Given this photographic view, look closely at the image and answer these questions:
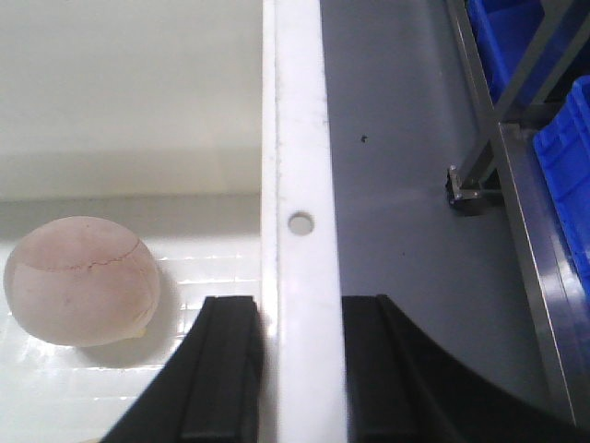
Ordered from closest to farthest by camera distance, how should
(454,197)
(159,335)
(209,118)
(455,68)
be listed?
1. (209,118)
2. (159,335)
3. (454,197)
4. (455,68)

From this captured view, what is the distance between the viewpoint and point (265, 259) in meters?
0.104

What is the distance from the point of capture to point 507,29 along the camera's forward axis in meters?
1.310

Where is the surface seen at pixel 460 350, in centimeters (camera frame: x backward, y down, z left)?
(-108.7, 34.7, -38.8)

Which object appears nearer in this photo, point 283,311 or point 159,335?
point 283,311

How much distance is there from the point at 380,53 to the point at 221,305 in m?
1.489

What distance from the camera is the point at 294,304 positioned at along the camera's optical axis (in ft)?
0.321

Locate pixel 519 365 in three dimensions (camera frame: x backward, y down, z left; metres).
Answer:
(-1.074, 0.379, -0.521)

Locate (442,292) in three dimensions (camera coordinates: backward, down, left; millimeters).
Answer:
(-1150, 221, -366)

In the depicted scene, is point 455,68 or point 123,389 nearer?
point 123,389

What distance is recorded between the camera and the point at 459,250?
119.4 centimetres

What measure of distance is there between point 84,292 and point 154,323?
71mm

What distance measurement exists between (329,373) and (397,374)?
0.014 meters

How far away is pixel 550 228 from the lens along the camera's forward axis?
0.825 m

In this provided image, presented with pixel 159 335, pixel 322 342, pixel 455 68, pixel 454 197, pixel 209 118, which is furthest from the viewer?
pixel 455 68

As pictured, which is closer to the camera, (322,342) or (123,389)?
(322,342)

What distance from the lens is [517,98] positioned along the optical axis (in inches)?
33.37

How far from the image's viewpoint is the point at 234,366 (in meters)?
0.083

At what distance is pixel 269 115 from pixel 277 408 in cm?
6.8

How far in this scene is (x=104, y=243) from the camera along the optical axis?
27.0 centimetres

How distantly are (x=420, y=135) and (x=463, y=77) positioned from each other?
10.00 inches

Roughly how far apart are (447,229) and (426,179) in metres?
0.156

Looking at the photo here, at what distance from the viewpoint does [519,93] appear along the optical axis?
0.834 m
